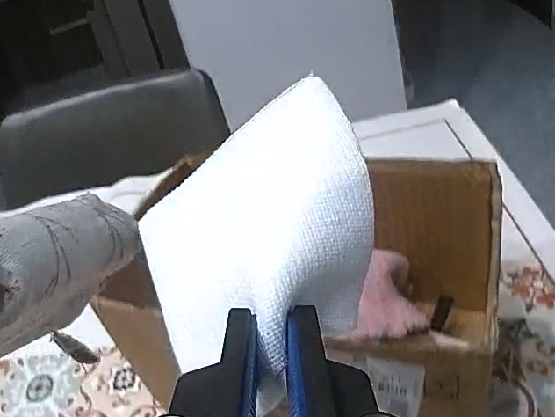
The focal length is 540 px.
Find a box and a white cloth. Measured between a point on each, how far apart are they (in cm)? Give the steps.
Box: at (434, 211), depth ≈ 34.5 cm
White cloth: at (268, 231), depth ≈ 12.6 cm
Offset in the image plane ≈ 10.9 cm
Depth offset = 34.5 - 12.6 = 21.9 cm
Distance = √(offset in the image plane² + depth offset²) = √(10.9² + 21.9²) = 24.5 cm
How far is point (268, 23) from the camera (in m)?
1.411
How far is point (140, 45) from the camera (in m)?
1.548
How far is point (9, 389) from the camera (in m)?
0.443
